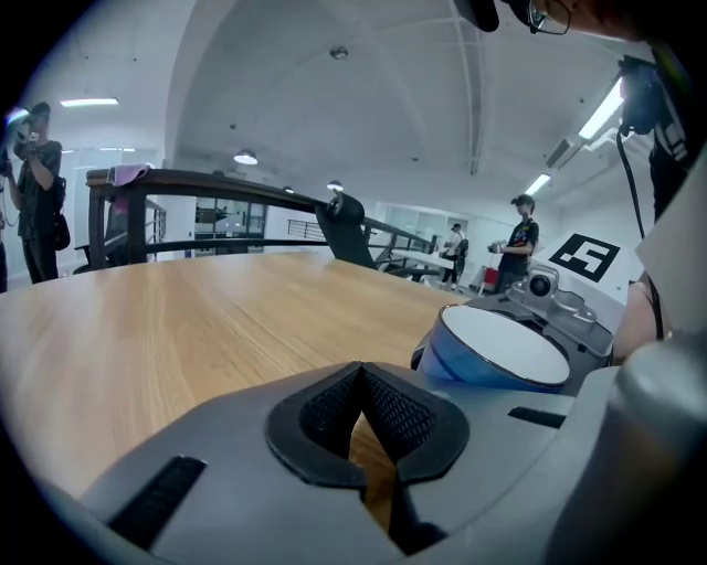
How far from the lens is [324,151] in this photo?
4025 mm

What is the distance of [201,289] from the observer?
233 millimetres

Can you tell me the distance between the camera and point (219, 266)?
36.0 centimetres

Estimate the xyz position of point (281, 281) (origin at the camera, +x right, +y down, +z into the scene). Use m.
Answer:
(-0.169, 0.002, 0.349)

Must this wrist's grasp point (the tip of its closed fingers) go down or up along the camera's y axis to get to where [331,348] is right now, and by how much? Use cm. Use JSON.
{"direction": "down", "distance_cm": 2.5}

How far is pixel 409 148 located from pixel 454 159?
131.2 centimetres

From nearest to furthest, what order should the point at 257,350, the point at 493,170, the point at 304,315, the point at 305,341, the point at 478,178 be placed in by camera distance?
the point at 257,350 → the point at 305,341 → the point at 304,315 → the point at 493,170 → the point at 478,178

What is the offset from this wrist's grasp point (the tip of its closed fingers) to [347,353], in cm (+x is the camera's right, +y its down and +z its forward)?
(-1.9, 2.9, 6.9)

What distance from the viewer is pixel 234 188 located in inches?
19.37

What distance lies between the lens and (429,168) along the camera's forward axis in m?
4.33

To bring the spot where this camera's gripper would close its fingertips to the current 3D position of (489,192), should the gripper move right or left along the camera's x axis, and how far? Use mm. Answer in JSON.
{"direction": "right", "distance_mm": 4066}

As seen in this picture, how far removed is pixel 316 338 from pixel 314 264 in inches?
16.18

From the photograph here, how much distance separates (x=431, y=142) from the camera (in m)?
3.13

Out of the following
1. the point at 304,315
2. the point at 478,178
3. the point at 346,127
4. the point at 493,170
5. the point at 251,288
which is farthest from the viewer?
the point at 478,178

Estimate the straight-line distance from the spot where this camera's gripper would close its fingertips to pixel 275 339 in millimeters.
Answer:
123

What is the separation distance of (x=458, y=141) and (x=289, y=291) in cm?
479.8

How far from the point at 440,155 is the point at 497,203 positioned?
92.95 inches

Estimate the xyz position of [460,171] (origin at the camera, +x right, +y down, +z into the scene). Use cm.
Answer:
(314.3, -336.8, 410.9)

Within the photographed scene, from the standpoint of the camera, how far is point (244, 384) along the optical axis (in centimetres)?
11.1

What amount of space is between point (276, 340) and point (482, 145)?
4.85 metres

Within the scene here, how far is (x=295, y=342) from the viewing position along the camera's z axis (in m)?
0.18

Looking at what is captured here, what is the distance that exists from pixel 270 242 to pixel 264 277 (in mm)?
456

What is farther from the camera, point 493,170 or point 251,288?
point 493,170

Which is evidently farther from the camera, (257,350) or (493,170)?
(493,170)

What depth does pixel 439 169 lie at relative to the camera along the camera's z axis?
427.0 centimetres

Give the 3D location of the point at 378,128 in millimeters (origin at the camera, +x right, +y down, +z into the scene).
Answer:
(463, -3426, 2953)

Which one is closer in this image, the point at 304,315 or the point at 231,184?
the point at 304,315
